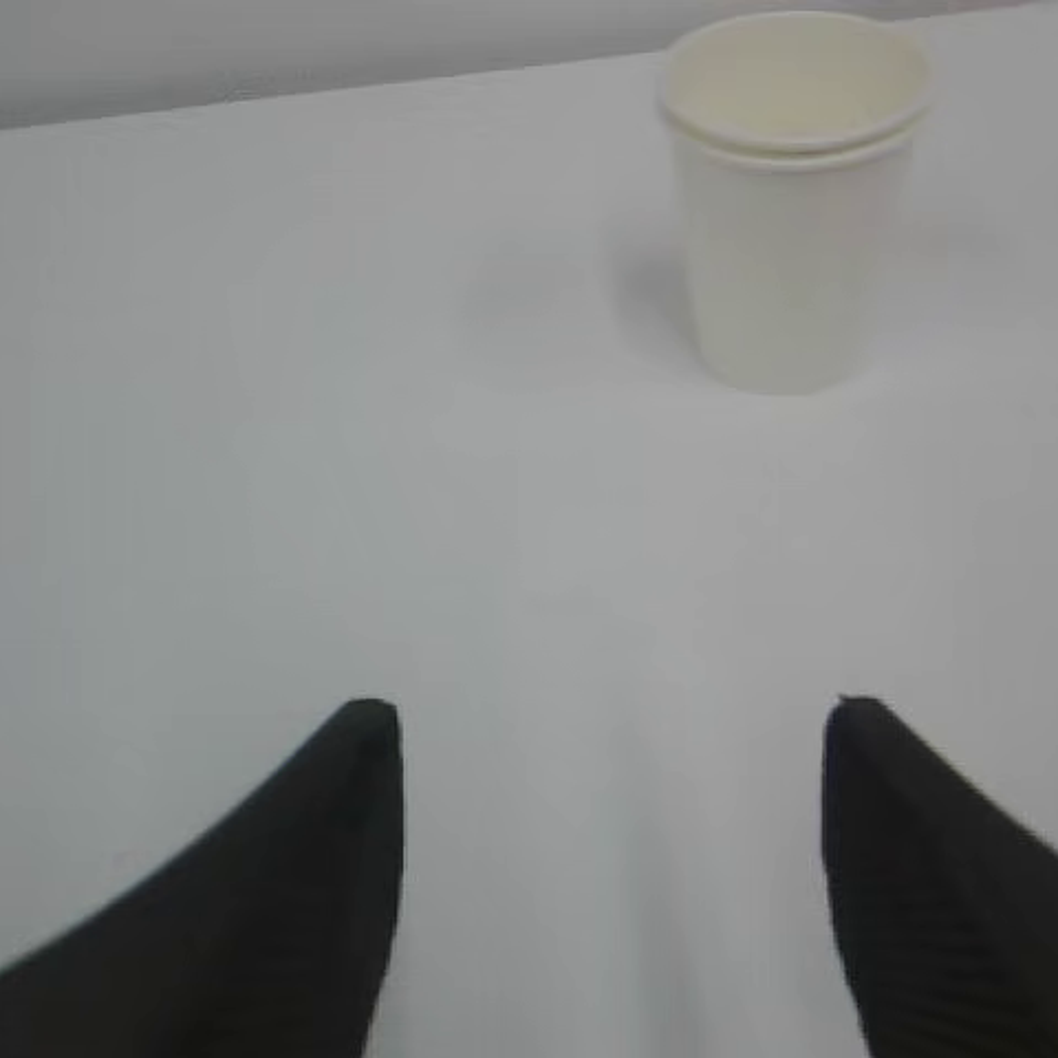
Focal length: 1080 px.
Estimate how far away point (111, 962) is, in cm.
7.1
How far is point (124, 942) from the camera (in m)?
0.074
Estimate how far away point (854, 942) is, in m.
0.107
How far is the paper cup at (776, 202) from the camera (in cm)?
28.8
